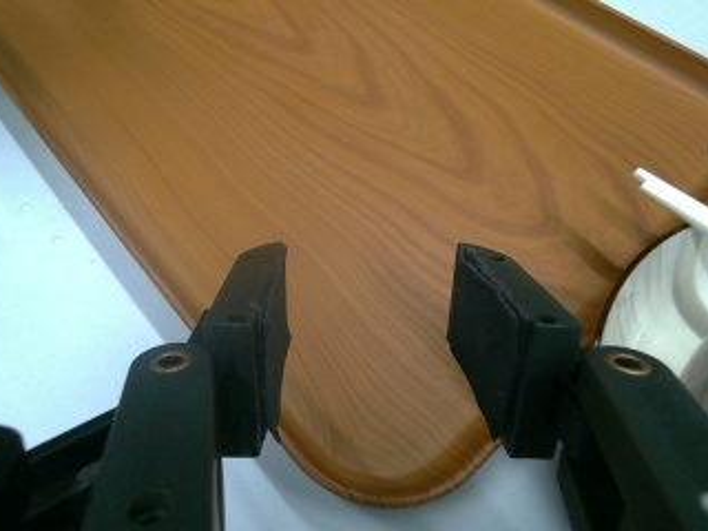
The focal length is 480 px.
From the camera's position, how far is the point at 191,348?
72 millimetres

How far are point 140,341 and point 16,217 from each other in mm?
76

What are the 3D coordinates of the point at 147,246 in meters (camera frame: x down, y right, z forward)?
(-0.007, -0.076, 0.173)

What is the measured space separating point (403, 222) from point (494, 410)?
11.1cm

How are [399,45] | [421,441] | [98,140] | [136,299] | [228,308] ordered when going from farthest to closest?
[399,45], [98,140], [136,299], [421,441], [228,308]

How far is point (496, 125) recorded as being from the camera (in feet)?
0.717

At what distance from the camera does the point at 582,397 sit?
0.069 m

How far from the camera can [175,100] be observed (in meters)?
0.213

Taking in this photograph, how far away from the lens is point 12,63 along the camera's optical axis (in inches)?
8.61

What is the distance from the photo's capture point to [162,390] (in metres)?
0.063

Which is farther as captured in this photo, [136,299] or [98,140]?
[98,140]

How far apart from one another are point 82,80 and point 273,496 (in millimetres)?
200

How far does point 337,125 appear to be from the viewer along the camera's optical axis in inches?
8.34

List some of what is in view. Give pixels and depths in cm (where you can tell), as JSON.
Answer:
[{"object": "bowl", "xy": [702, 321]}, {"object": "tray", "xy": [359, 109], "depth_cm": 21.8}]

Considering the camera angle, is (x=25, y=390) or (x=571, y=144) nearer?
(x=25, y=390)

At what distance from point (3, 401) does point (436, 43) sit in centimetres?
24.2

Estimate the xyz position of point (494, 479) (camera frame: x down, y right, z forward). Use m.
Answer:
(0.063, 0.041, 0.144)

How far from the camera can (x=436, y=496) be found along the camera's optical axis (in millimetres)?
127
